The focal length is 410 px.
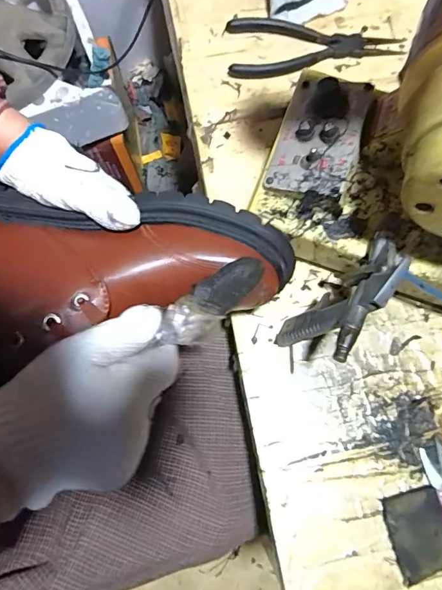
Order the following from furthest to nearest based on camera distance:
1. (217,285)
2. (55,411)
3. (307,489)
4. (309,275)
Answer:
(309,275)
(307,489)
(217,285)
(55,411)

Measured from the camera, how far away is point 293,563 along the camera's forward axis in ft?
1.075

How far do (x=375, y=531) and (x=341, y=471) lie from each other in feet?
0.168

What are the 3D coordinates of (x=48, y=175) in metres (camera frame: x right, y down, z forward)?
(-0.134, -0.093, 0.319)

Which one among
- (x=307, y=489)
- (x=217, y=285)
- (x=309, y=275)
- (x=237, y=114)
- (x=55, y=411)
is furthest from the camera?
(x=237, y=114)

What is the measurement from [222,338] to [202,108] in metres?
0.244

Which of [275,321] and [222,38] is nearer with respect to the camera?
[275,321]

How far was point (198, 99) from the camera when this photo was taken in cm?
44.0

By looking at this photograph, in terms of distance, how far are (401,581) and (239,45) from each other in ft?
1.774

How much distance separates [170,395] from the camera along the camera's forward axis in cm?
39.4

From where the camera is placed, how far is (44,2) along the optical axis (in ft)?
2.110

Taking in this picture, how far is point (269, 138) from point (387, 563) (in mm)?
398

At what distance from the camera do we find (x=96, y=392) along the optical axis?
23.2 centimetres

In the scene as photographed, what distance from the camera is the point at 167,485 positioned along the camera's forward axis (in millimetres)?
382

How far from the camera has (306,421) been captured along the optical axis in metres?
0.359

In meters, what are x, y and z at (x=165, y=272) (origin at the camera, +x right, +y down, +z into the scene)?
(-0.040, -0.017, 0.298)

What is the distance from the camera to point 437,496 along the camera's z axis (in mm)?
336

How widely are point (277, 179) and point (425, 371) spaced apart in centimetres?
21.5

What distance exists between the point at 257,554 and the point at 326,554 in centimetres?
54.9

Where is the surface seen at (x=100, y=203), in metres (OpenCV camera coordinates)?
(-0.089, -0.068, 0.305)

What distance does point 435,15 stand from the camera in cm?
24.3

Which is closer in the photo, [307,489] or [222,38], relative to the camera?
[307,489]

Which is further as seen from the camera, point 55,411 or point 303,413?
point 303,413
